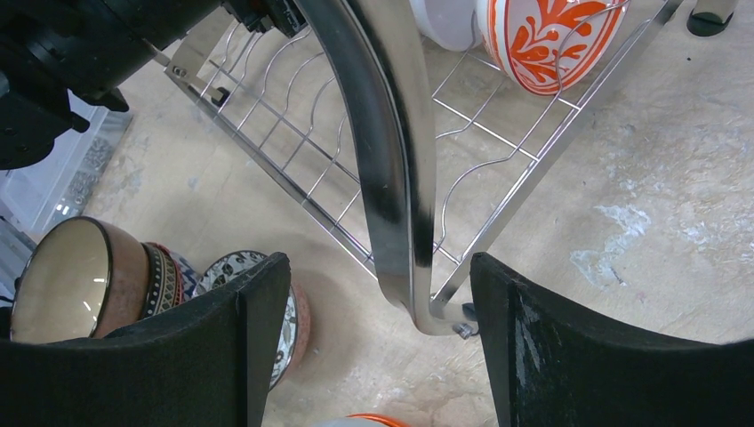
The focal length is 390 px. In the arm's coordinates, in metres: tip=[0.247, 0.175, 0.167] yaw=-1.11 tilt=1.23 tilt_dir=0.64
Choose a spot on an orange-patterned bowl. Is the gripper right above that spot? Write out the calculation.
Orange-patterned bowl: pixel (527, 27)
Going straight down, the gripper lands at: (476, 296)
Error right in the picture ≈ 0.062 m
Error up in the picture ≈ 0.142 m
Picture right, in the arm's axes = (cos(yaw), sin(yaw)) = (cos(-1.11), sin(-1.11)) = (0.445, -0.896)
Picture up, in the arm's axes = (-sin(yaw), cos(yaw)) = (0.896, 0.445)
Move = error right * picture right + error up * picture up = 0.062 * (0.445, -0.896) + 0.142 * (0.896, 0.445) = (0.155, 0.008) m
Target = tip + move = (0.247, 0.175) + (0.155, 0.008) = (0.402, 0.183) m
Length of the move = sqrt(0.155^2 + 0.008^2) = 0.155 m
Lined up (within 0.02 m)? 0.155 >= 0.02, so no
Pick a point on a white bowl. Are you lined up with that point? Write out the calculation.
White bowl: pixel (444, 17)
Going straight down, the gripper lands at: (476, 296)
Error right in the picture ≈ 0.013 m (measured in the arm's xy plane; from this camera angle, the point appears left of the landing spot)
Error up in the picture ≈ 0.166 m
Picture right, in the arm's axes = (cos(yaw), sin(yaw)) = (cos(-1.11), sin(-1.11)) = (0.445, -0.896)
Picture up, in the arm's axes = (-sin(yaw), cos(yaw)) = (0.896, 0.445)
Move = error right * picture right + error up * picture up = 0.013 * (0.445, -0.896) + 0.166 * (0.896, 0.445) = (0.155, 0.062) m
Target = tip + move = (0.247, 0.175) + (0.155, 0.062) = (0.402, 0.237) m
Length of the move = sqrt(0.155^2 + 0.062^2) = 0.167 m
Lined up (within 0.02 m)? 0.167 >= 0.02, so no
